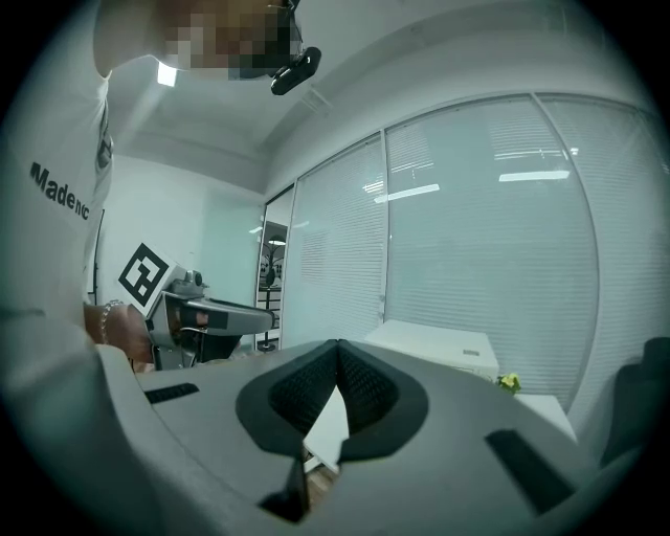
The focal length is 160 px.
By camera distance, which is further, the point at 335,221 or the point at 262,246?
the point at 262,246

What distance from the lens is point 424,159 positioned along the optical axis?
2.396 feet

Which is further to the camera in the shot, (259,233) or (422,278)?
(259,233)

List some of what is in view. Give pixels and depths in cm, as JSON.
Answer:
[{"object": "oven", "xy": [433, 340], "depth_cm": 40.0}]

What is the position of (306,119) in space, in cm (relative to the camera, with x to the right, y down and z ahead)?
(-43.0, -213.3, 179.4)

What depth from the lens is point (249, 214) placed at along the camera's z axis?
6.899 ft

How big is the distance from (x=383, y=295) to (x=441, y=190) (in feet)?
2.072

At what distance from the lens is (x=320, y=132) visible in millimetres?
1466

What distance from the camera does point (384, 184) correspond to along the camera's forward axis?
2.948 ft

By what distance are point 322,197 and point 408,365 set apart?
4.599ft

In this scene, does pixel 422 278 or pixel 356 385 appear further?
pixel 422 278

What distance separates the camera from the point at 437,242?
26.62 inches

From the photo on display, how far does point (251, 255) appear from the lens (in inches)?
83.07

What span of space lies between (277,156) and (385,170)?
85.39 inches

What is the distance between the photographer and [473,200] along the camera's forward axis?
22.05 inches

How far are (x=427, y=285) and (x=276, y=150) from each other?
302.6 cm

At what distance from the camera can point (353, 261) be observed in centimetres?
101.1

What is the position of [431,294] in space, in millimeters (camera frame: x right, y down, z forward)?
(450, 134, 670)
